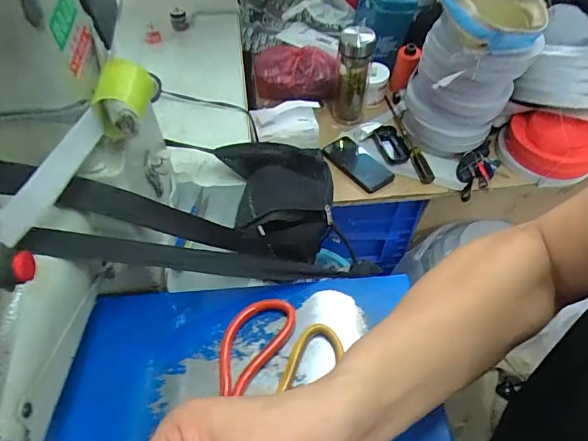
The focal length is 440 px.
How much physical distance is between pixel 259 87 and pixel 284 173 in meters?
0.58

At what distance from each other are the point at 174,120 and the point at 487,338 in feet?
1.94

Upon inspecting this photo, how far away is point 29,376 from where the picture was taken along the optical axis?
27.7cm

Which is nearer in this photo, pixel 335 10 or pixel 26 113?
pixel 26 113

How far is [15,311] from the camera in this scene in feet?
0.92

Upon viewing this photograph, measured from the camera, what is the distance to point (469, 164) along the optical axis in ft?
3.13

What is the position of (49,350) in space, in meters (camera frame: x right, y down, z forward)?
(-0.166, 0.089, 0.297)

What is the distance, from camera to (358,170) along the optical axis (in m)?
0.93

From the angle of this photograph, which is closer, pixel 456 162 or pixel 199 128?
pixel 199 128

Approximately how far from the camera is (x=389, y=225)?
1080mm

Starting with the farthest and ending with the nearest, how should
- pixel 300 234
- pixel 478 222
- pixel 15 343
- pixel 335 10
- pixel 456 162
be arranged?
pixel 335 10, pixel 478 222, pixel 456 162, pixel 300 234, pixel 15 343

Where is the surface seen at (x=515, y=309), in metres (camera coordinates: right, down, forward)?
(0.158, 0.063, 0.311)

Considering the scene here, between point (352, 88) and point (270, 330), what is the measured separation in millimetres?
770

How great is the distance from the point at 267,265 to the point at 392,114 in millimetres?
802

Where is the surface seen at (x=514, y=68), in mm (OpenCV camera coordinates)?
(429, -296, 848)

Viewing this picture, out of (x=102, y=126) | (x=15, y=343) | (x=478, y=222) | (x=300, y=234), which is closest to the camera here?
(x=15, y=343)

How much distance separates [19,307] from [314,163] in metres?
0.36

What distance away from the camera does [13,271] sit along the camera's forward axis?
0.22 m

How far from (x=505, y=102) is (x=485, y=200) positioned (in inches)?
9.87

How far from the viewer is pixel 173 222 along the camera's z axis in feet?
1.29

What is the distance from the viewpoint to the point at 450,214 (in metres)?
1.08

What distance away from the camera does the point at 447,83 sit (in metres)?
0.83

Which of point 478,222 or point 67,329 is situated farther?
point 478,222
